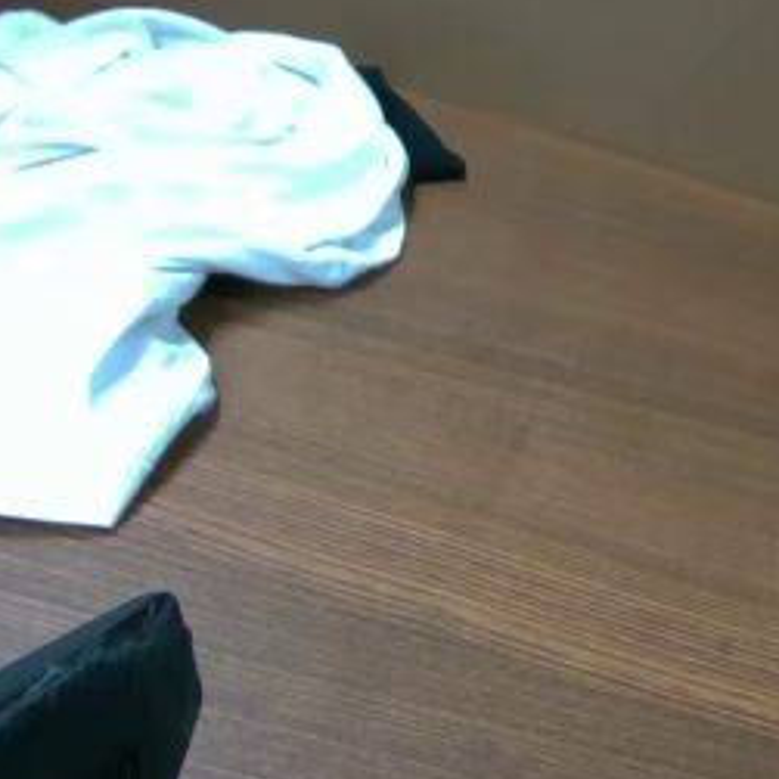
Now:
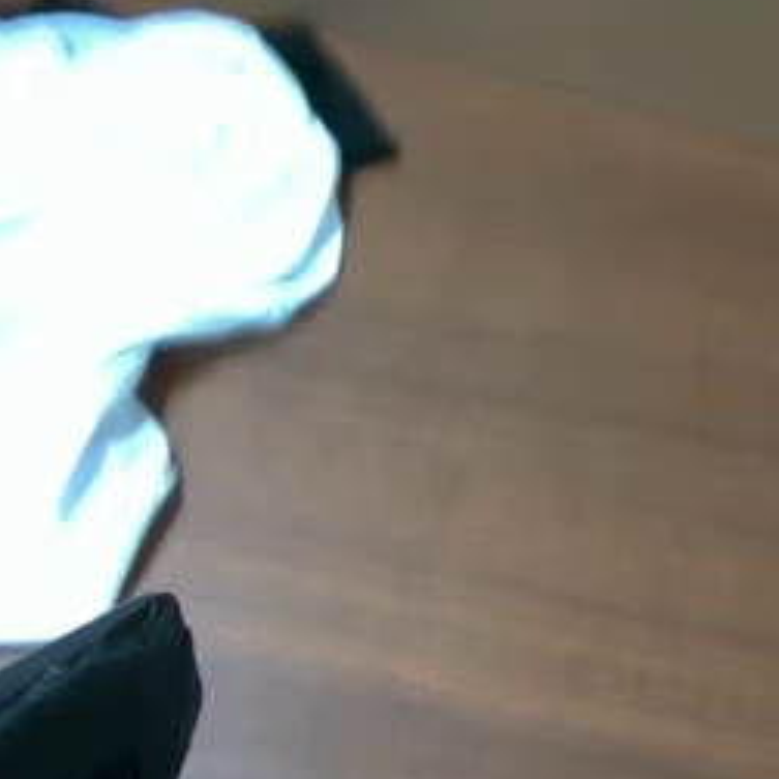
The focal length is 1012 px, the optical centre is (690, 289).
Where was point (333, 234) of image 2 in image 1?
[396, 223]
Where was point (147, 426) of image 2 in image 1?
[189, 345]
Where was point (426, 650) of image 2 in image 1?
[480, 588]
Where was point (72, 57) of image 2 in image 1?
[159, 46]
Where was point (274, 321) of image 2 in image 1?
[332, 278]
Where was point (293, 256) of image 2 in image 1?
[355, 226]
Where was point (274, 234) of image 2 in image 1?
[337, 204]
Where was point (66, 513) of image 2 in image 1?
[95, 392]
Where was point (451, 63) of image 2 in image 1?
[516, 119]
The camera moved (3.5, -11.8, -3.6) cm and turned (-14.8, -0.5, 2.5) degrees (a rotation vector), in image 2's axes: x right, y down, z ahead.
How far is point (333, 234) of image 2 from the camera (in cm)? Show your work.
Match in image 1: (396, 223)
Lens distortion: small
With the camera's turn undone = (396, 223) rotated by (14.8, 0.5, -2.5) degrees = (382, -36)
Shift in y = -36 − 234 = -270 px
Pixels from centre = -36 − 289 = -325 px
Depth = (focal length × move down − pixels from centre × move ahead) ÷ shift = (1012 × (-11.8) − (-325) × (-3.6)) ÷ (-270) = (-11941.6 − 1170) ÷ (-270) = -13111.6 ÷ (-270) = 48.6 cm
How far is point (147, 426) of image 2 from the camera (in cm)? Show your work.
Match in image 1: (189, 345)
Lens distortion: small
With the camera's turn undone = (189, 345) rotated by (14.8, 0.5, -2.5) degrees = (189, 103)
Shift in y = 103 − 426 = -323 px
Pixels from centre = 103 − 289 = -186 px
Depth = (focal length × move down − pixels from centre × move ahead) ÷ shift = (1012 × (-11.8) − (-186) × (-3.6)) ÷ (-323) = (-11941.6 − 669.6) ÷ (-323) = -12611.2 ÷ (-323) = 39.0 cm
